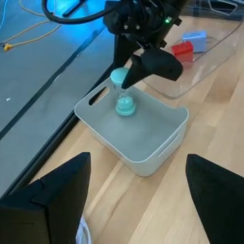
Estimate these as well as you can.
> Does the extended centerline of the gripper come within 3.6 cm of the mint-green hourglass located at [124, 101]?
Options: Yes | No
No
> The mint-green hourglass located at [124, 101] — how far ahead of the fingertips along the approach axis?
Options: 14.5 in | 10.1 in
14.5 in
